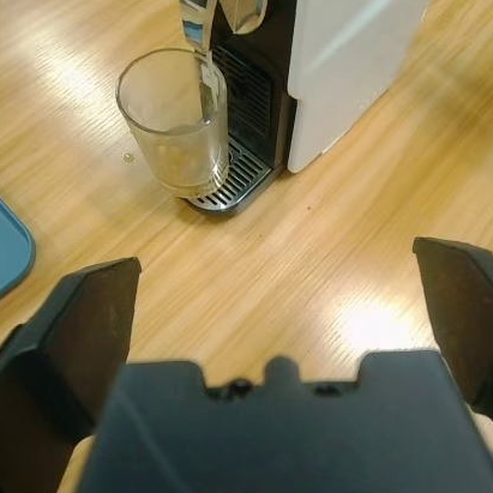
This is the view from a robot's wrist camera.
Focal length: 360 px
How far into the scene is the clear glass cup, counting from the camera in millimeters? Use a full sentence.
The camera is separated from the clear glass cup by 282 mm.
